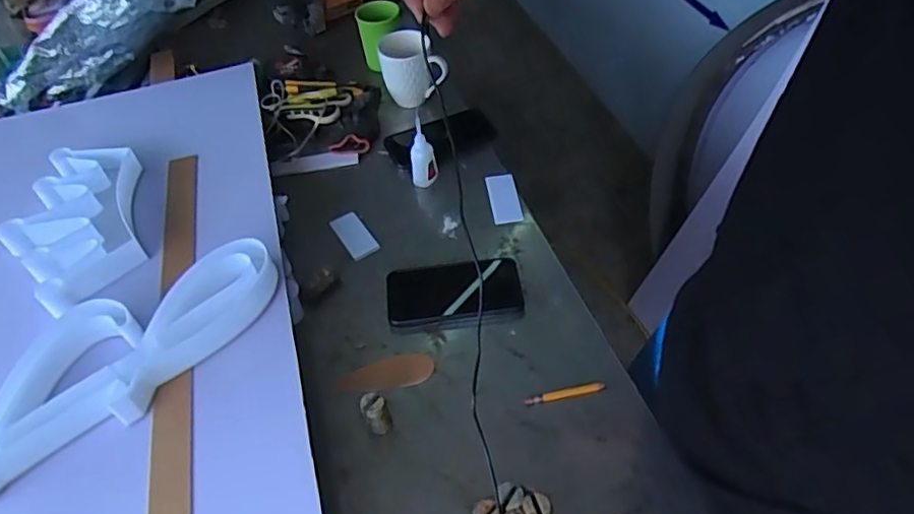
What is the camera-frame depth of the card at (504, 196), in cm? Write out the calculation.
Edges: (498, 174), (510, 224)
Real size parallel to the image plane ~ 7.3 cm
Size in the image = sqrt((510 - 498)**2 + (224 - 174)**2) = 51 px
Focal length ~ 620 px
Depth = focal length * real size / size in the image = 620 * 7.3 / 51 = 88.7 cm
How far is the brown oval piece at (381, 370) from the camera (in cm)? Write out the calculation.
Edges: (340, 381), (434, 366)
Real size parallel to the image plane ~ 10.8 cm
Size in the image = sqrt((434 - 340)**2 + (381 - 366)**2) = 95 px
Depth = focal length * real size / size in the image = 620 * 10.8 / 95 = 70.5 cm
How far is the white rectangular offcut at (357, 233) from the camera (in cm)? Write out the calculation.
Edges: (341, 215), (369, 255)
Real size parallel to the image plane ~ 6.7 cm
Size in the image = sqrt((369 - 341)**2 + (255 - 215)**2) = 49 px
Depth = focal length * real size / size in the image = 620 * 6.7 / 49 = 84.8 cm
